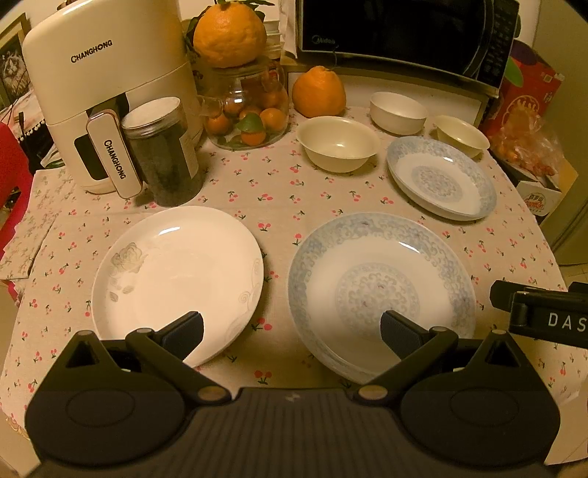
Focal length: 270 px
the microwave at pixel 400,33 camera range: 33.2 cm.
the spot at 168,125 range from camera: 23.6 cm.
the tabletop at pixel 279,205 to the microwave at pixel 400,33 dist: 38.1 cm.
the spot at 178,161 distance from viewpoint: 27.4 cm.
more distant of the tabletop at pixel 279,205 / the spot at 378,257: The tabletop at pixel 279,205.
